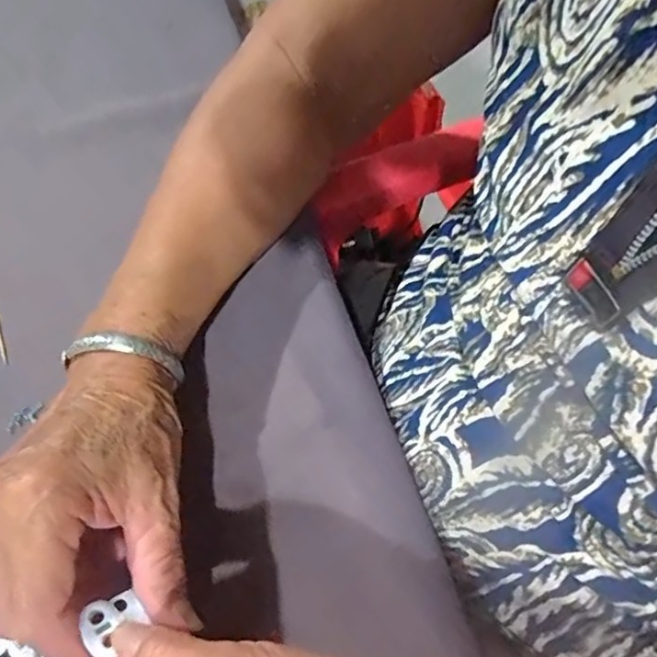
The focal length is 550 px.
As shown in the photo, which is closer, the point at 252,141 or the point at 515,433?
the point at 515,433

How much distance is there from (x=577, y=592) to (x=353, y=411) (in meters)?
0.137

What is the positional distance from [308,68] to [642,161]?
0.181 meters

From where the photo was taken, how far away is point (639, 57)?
0.193 metres

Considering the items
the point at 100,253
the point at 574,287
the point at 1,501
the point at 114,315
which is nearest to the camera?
the point at 1,501

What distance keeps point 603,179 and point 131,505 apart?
0.208m

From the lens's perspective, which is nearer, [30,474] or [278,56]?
[30,474]

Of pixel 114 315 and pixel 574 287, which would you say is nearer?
pixel 574 287

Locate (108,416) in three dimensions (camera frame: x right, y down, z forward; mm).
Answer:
(-88, 36, 214)

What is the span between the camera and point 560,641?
0.876 feet

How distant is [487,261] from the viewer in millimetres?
277

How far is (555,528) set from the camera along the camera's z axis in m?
0.249

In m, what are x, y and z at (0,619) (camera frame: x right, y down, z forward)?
(-0.121, 0.107, 0.184)

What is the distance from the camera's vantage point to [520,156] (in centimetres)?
24.4

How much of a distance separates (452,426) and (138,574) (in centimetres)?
16.3

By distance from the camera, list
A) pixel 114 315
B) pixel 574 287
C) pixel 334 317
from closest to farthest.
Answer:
pixel 574 287, pixel 114 315, pixel 334 317

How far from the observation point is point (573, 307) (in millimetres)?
219

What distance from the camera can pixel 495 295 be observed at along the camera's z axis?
26.7 centimetres

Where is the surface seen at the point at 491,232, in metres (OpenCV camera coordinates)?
(0.073, -0.041, 0.265)

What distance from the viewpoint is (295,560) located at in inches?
10.00

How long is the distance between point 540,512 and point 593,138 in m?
0.156

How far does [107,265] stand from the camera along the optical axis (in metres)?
0.524
